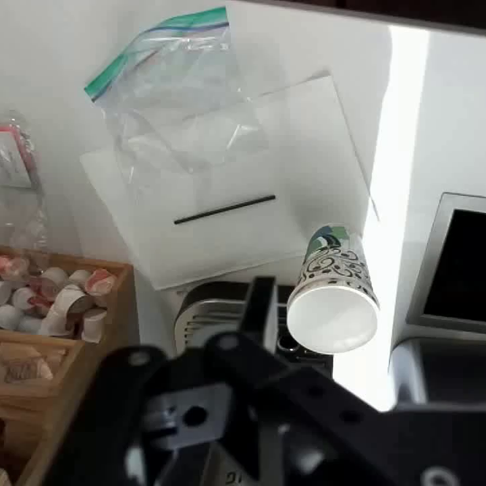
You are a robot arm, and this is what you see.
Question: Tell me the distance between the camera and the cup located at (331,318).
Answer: 44.2 cm.

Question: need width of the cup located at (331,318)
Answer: 7.1 cm.

